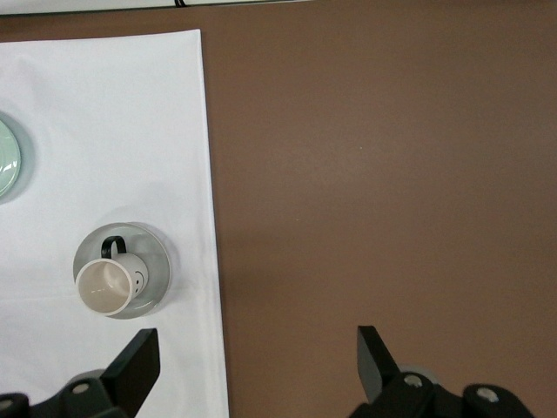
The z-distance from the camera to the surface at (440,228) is 63.2 centimeters.
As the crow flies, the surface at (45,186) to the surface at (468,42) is 83.8 centimeters.
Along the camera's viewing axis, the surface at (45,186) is 63.8 centimeters out.
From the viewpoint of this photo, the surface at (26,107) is 63.0 centimeters away.
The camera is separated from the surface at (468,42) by 61.4 centimeters.
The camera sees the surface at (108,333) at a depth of 65.1 centimeters.
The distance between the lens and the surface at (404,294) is 63.8 centimeters.
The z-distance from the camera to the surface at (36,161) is 63.5 centimeters.
